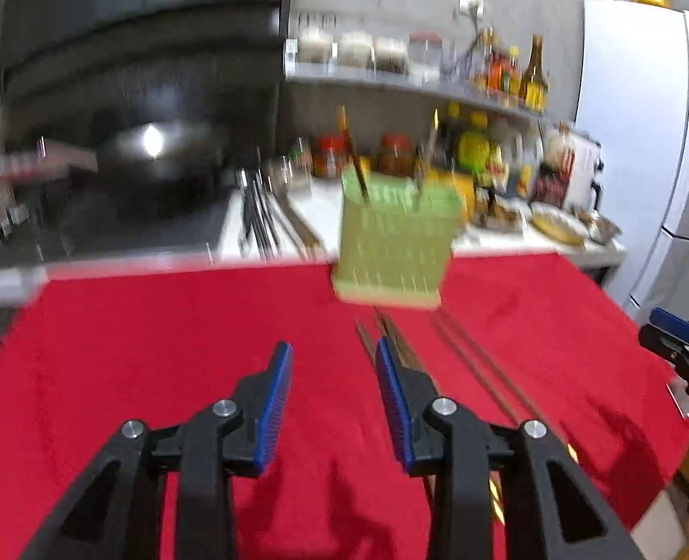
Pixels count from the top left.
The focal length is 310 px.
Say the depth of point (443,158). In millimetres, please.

798 mm.

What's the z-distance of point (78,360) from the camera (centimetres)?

23.4 cm.

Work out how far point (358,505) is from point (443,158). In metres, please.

0.840 m.

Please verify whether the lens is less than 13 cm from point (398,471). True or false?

False.

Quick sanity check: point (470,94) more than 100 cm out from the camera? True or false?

False.

